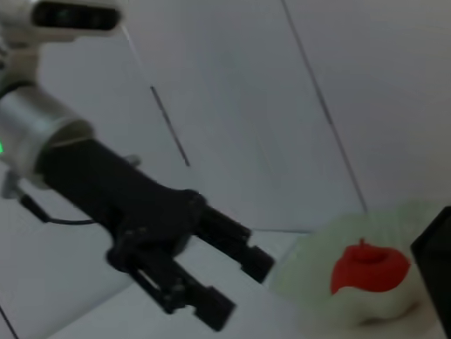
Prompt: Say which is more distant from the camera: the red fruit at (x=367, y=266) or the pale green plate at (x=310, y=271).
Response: My answer is the pale green plate.

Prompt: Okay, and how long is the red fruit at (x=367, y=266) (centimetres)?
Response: It comes to about 7.4 centimetres.

